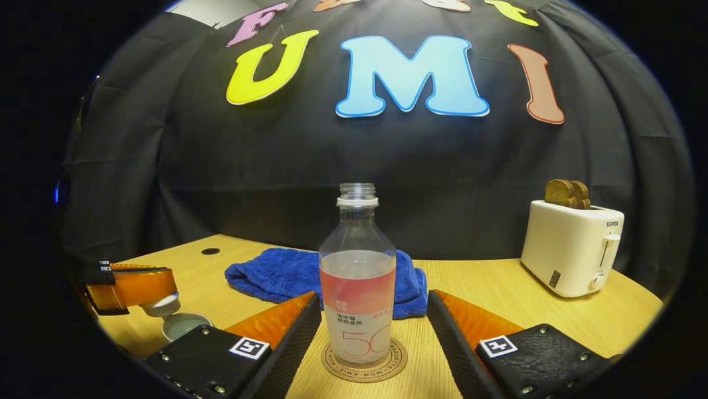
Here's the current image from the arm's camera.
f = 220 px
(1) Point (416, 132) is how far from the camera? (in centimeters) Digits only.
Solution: 42.6
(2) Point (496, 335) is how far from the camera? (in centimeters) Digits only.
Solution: 6.6
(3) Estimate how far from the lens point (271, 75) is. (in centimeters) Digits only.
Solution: 51.6
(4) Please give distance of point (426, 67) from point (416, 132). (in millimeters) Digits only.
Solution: 202
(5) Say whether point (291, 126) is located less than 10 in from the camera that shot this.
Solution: No
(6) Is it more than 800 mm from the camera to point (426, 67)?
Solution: No
